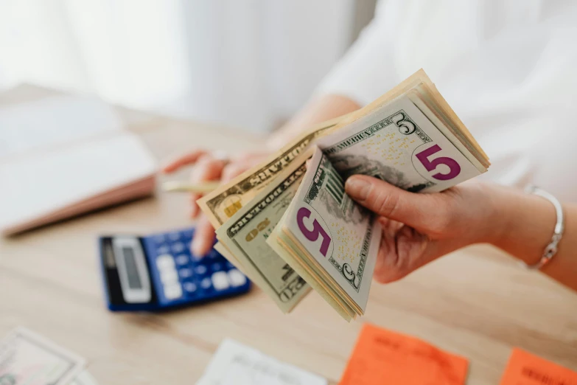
### Longest side of the orange sticky note at column 401, row 361 — how long, in inches? Tell me briefly.
Estimated 3.0 inches.

